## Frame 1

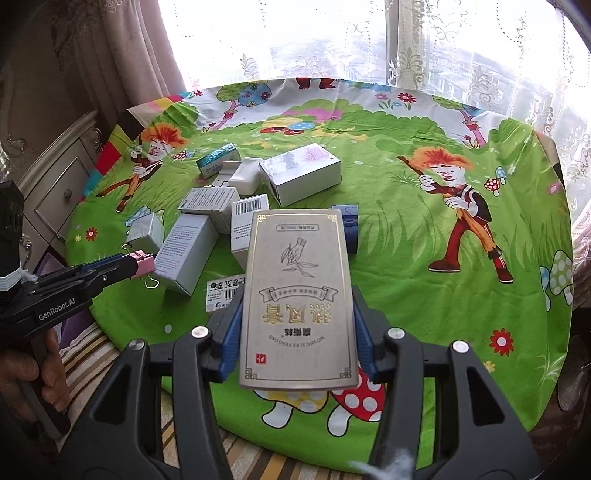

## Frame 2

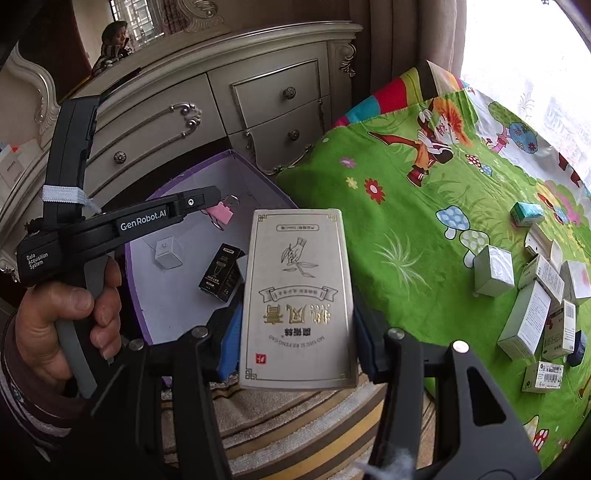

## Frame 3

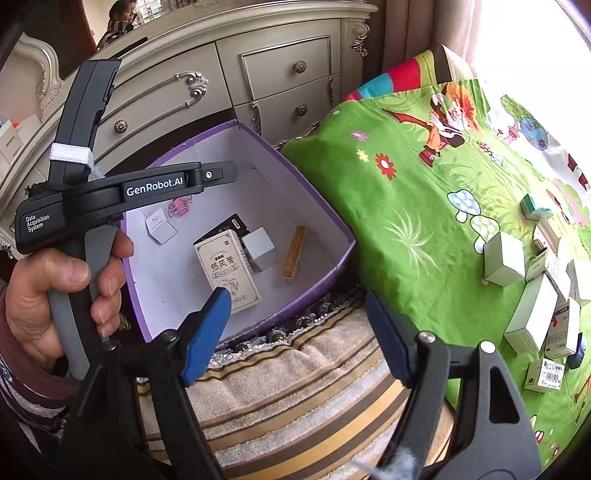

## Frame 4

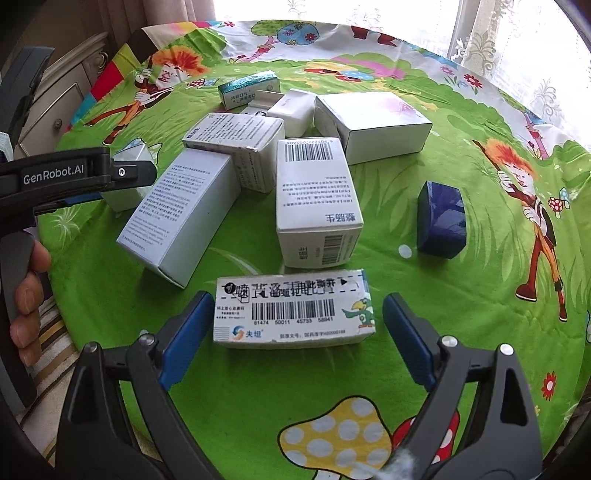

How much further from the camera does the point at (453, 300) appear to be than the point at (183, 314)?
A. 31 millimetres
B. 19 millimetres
A
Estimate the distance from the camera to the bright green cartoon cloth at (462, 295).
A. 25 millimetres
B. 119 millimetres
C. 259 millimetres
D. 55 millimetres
B
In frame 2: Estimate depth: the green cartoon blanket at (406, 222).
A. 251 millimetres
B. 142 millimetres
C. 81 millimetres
A
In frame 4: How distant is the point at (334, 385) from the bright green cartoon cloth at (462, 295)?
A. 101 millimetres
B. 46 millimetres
A
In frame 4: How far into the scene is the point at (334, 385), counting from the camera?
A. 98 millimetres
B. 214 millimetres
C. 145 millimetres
A
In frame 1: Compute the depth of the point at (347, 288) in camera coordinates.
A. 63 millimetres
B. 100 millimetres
B
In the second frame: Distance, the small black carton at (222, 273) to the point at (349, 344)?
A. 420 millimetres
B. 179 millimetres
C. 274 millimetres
C
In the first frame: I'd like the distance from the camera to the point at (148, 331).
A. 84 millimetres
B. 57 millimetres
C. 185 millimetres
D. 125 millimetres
C
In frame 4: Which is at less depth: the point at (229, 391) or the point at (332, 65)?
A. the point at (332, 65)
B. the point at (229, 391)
B
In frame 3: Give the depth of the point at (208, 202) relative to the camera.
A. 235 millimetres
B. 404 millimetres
B
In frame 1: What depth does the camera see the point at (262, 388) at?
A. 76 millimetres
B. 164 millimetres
A
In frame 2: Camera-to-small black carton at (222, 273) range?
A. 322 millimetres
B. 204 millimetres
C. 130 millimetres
A
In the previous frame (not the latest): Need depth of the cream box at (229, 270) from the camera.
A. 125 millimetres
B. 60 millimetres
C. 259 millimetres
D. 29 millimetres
C
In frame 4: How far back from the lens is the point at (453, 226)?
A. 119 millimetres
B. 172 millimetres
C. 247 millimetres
A
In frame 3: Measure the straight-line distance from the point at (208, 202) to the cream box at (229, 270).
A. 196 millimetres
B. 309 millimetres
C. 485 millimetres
A
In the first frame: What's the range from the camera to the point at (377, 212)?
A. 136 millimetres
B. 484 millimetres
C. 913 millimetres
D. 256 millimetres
D
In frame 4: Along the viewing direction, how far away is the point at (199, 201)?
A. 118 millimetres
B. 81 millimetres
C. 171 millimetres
A
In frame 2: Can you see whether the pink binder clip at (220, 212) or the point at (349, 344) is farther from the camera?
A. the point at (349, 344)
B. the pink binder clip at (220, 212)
B
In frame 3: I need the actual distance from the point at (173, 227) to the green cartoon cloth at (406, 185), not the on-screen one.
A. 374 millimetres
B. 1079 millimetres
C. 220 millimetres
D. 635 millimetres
A
